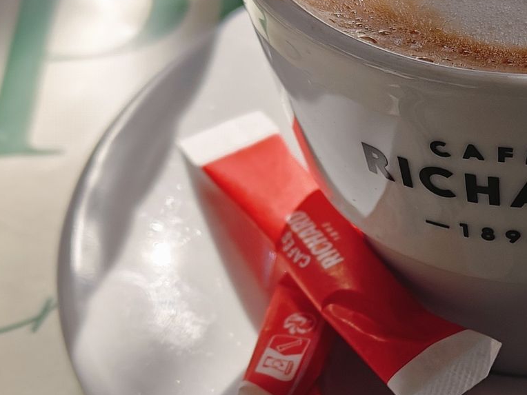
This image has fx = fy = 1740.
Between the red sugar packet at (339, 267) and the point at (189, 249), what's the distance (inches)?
Approximately 1.1 in.
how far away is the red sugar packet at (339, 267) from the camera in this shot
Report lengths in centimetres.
I'd say 27.2 cm.
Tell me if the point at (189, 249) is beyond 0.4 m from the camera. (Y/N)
N
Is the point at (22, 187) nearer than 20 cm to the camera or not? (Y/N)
N
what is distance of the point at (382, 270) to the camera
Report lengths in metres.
That's 0.273 m.
